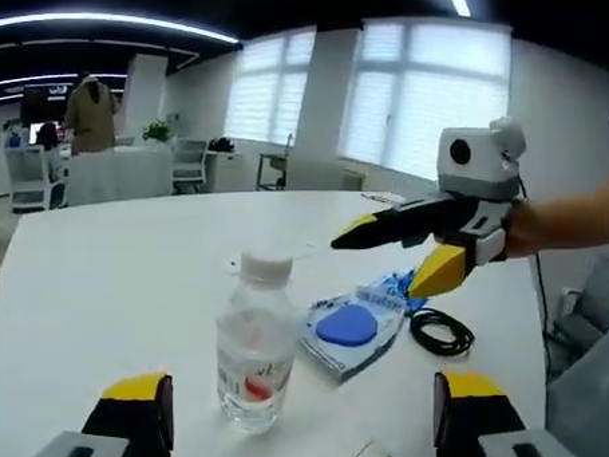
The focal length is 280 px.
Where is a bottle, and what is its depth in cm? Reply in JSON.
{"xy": [258, 326], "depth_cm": 17.8}
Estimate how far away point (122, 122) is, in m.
4.265
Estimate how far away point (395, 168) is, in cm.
264.2
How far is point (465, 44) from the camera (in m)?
1.846
